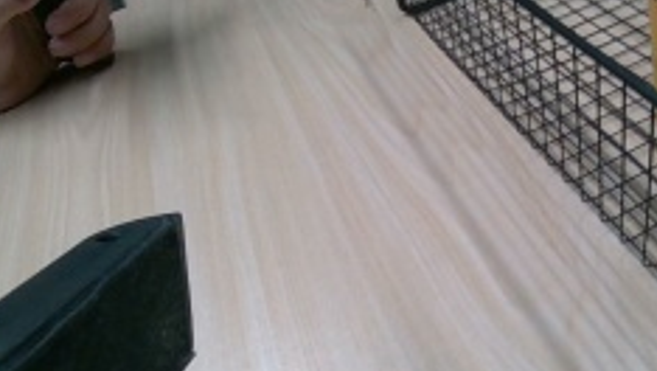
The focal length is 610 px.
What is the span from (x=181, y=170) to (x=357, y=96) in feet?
0.33

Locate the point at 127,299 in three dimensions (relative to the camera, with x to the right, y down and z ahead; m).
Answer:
(-0.024, 0.014, 0.079)

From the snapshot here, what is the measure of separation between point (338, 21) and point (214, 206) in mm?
169

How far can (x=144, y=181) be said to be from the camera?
33.7 centimetres

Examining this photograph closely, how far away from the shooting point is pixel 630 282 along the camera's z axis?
197mm

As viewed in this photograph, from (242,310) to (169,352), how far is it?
0.16m

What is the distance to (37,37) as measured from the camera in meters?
0.43

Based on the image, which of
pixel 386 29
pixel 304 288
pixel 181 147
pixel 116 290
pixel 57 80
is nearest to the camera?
pixel 116 290

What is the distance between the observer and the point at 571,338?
191 mm

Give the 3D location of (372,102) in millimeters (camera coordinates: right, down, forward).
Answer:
(24, -44, 325)

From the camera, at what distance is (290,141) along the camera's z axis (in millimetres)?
322

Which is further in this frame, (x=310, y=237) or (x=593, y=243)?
(x=310, y=237)

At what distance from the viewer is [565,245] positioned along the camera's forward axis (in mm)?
217

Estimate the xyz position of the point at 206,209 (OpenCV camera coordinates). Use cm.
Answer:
(-5.6, 1.1, 30.2)

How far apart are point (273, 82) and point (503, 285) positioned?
0.21 metres

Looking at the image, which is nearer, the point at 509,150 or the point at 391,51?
the point at 509,150

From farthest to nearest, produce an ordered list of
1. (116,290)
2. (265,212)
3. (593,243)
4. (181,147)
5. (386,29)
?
1. (386,29)
2. (181,147)
3. (265,212)
4. (593,243)
5. (116,290)

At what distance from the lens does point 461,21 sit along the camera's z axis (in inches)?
14.10

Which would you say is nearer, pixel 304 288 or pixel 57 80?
pixel 304 288

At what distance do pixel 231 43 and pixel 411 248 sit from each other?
0.24 meters

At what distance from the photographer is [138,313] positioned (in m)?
0.08

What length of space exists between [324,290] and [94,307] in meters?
0.17

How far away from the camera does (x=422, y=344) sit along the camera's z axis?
0.21 meters
